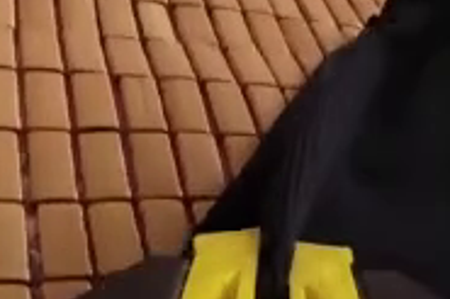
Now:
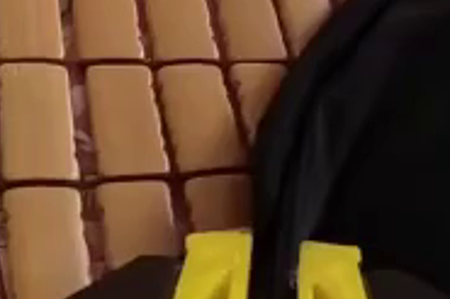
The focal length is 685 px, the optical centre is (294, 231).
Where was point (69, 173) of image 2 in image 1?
[24, 276]
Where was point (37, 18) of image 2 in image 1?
[4, 173]
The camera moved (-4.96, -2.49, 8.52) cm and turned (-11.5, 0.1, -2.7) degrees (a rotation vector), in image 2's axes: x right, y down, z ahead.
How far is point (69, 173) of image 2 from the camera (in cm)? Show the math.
In image 1: (24, 276)
Lens distortion: too large to triangulate
Estimated depth ≈ 18.2 cm
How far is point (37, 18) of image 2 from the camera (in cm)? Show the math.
In image 1: (4, 173)
Lens distortion: too large to triangulate
Estimated depth ≈ 20.1 cm
